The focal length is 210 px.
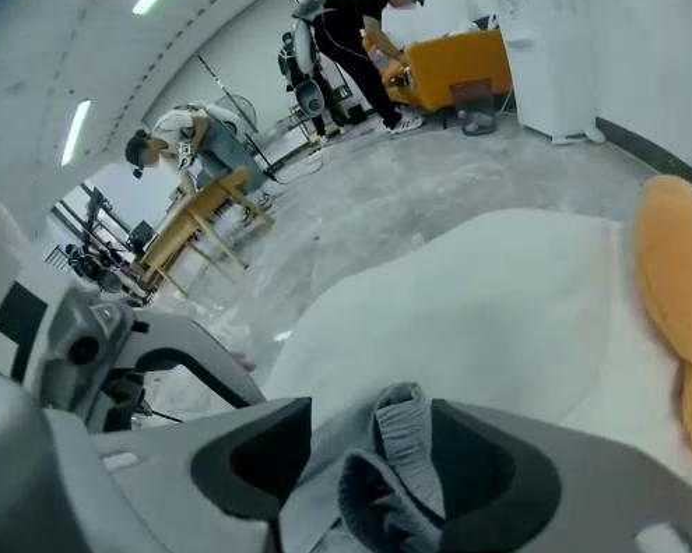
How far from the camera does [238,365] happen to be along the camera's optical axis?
0.126 meters

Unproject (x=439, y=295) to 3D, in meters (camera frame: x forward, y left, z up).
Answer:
(0.186, -0.088, -0.017)

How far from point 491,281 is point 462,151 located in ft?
3.238

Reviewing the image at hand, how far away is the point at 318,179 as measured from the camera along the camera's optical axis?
5.037 ft

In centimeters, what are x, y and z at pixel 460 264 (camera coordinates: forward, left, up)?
(19.6, -11.5, 1.4)

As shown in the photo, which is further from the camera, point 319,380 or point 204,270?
point 204,270

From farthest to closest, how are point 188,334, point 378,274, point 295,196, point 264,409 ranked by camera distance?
1. point 295,196
2. point 378,274
3. point 188,334
4. point 264,409

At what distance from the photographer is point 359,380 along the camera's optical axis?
172 millimetres

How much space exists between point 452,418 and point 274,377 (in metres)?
0.237

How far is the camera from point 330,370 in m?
0.196

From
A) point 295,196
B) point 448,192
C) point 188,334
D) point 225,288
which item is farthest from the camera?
point 295,196

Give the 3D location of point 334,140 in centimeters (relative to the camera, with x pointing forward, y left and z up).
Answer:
(239.5, 16.1, 167.1)

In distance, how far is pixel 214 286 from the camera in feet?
4.106

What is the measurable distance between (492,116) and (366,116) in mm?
2247

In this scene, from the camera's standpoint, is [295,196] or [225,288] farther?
[295,196]

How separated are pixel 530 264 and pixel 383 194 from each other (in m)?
0.809

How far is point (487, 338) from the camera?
0.464ft

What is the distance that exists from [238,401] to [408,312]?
6.21 inches

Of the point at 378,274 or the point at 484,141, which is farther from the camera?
the point at 484,141

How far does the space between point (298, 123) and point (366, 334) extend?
12.576 feet

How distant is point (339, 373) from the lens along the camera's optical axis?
0.188 metres

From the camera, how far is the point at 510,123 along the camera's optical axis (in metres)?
0.834

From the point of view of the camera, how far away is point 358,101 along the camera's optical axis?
249.5cm
